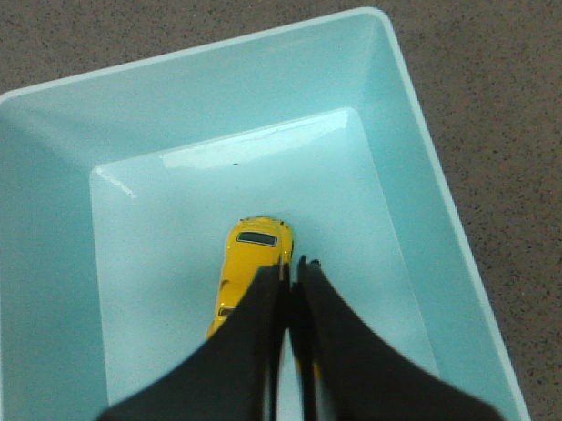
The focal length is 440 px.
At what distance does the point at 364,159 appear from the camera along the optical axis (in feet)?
1.116

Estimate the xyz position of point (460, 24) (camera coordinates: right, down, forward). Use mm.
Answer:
(151, -156, 369)

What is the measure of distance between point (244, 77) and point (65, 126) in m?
0.123

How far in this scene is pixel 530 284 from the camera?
309 mm

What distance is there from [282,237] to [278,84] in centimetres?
10.5

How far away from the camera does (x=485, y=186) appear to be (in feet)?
1.082

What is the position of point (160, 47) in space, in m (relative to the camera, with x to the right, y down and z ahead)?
(-0.105, -0.142, 0.386)

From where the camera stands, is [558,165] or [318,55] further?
[558,165]

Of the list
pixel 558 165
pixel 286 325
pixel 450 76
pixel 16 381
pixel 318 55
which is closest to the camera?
pixel 286 325

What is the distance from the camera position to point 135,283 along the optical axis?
1.079ft

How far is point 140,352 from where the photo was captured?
0.316 m

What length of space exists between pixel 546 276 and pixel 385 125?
15.3cm

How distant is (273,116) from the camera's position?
34.2 cm

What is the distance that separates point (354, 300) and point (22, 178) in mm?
226

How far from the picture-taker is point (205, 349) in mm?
78

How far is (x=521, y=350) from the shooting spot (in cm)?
29.9

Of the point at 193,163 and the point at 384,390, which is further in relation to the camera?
the point at 193,163

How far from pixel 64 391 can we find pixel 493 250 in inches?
11.42

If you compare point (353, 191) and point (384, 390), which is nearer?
point (384, 390)

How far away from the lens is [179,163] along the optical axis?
35.1 centimetres

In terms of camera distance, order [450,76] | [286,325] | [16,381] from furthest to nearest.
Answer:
[450,76]
[16,381]
[286,325]

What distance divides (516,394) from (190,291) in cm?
21.0

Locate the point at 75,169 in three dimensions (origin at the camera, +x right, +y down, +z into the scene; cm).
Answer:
(-15.3, -3.1, 33.5)
